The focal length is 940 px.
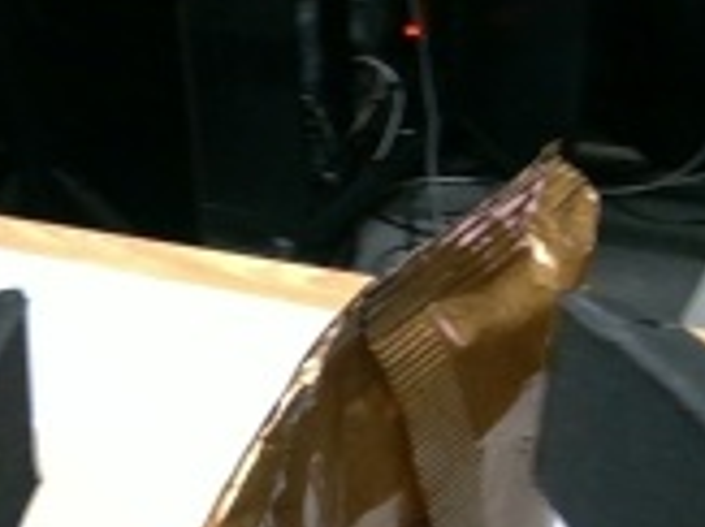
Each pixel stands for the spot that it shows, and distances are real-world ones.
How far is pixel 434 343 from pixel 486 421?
0.018 metres

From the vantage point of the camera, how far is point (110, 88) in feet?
4.368

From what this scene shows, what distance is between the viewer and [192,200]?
1358 mm

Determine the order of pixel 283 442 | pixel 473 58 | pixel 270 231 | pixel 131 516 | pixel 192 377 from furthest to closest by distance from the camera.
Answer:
pixel 473 58, pixel 270 231, pixel 192 377, pixel 131 516, pixel 283 442

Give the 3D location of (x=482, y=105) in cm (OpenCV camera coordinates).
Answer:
(24.4, -30.8, 194.0)

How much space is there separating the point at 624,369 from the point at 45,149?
1388 mm

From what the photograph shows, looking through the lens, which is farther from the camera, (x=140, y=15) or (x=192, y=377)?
(x=140, y=15)

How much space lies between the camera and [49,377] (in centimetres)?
41.7

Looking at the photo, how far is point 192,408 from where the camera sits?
39.2cm

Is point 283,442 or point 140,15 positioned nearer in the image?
point 283,442

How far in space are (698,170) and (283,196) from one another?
2.774ft

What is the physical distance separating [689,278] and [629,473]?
67.68 inches

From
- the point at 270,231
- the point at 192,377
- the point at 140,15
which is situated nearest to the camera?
the point at 192,377

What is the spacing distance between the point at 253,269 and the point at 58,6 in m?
0.950

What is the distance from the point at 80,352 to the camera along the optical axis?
1.426ft

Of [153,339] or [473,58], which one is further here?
[473,58]

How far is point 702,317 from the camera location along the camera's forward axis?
1580 mm

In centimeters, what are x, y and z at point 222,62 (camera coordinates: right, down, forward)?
(-18.9, -28.5, 134.6)

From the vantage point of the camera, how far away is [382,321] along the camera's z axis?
0.113m

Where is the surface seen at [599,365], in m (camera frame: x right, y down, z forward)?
(0.024, 0.010, 0.098)

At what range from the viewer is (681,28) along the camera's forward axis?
1786mm

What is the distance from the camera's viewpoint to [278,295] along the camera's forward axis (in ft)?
1.552
